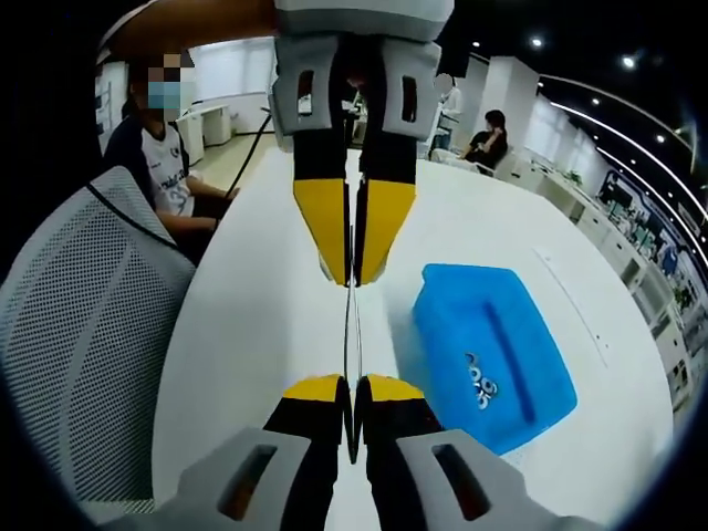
farther from camera (the point at (445, 412) vs the point at (326, 345)) ... point at (326, 345)
the point at (489, 331) camera depth (m) ... 0.22
farther one between the point at (264, 385) and the point at (322, 202) ... point at (264, 385)
spatial distance the point at (322, 202) to the point at (492, 304) (m) ... 0.23
est. distance the point at (326, 345) to the point at (489, 331) (m) ... 0.17
the point at (492, 304) distance from lens (m) ... 0.24
